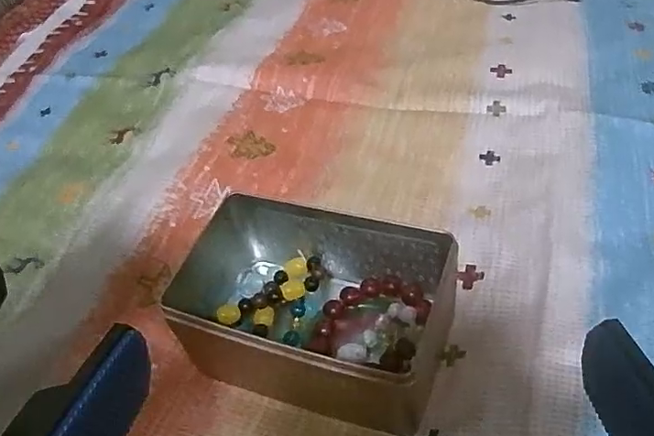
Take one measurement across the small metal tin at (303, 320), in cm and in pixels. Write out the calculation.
Real size ≈ 10.9 cm
Edges: (281, 400), (335, 213)
Apparent size = √((335 - 281)² + (400 - 213)²) = 195 px
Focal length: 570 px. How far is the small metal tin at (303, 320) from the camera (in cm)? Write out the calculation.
Distance from the camera = focal length · real size / apparent size = 570 · 10.9 / 195 = 31.9 cm
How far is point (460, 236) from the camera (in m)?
0.375
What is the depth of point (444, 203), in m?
0.397
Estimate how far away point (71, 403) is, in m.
0.080
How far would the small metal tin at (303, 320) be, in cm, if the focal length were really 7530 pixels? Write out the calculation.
Distance from the camera = focal length · real size / apparent size = 7530 · 10.9 / 195 = 420.9 cm
